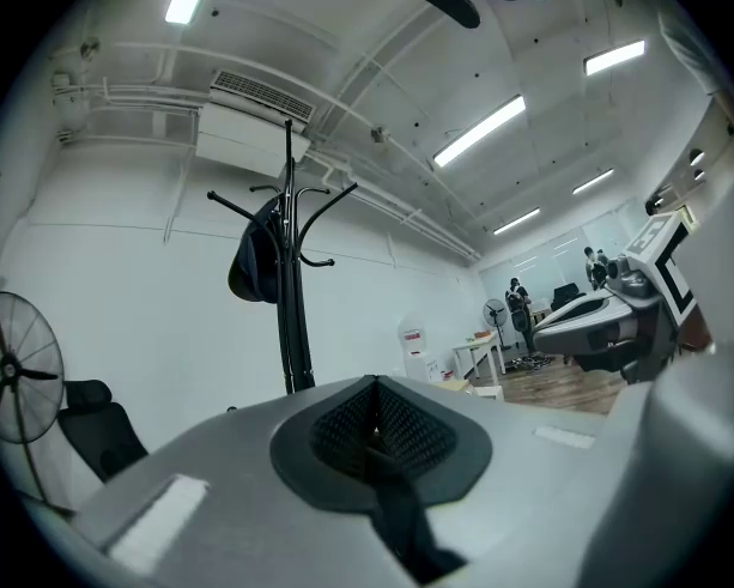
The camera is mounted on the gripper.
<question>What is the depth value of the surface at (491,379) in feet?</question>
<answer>7.7 ft</answer>
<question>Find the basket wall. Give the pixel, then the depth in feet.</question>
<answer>Can't see any basket wall</answer>
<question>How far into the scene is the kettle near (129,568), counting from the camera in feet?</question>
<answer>Not in this picture</answer>
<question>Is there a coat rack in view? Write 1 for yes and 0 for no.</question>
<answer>1</answer>
